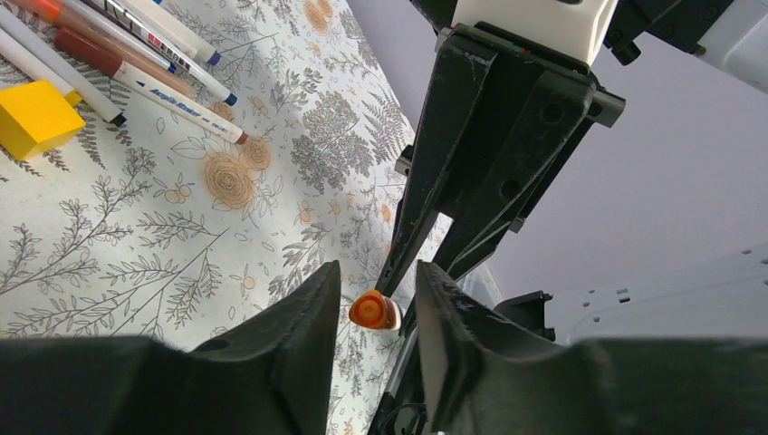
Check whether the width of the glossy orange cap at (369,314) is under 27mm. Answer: yes
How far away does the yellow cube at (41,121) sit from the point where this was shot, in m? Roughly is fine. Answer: I'd say 0.18m.
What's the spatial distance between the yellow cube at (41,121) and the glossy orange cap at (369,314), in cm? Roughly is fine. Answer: My estimate is 18cm.
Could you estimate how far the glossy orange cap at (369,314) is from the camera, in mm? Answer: Roughly 141mm from the viewpoint.
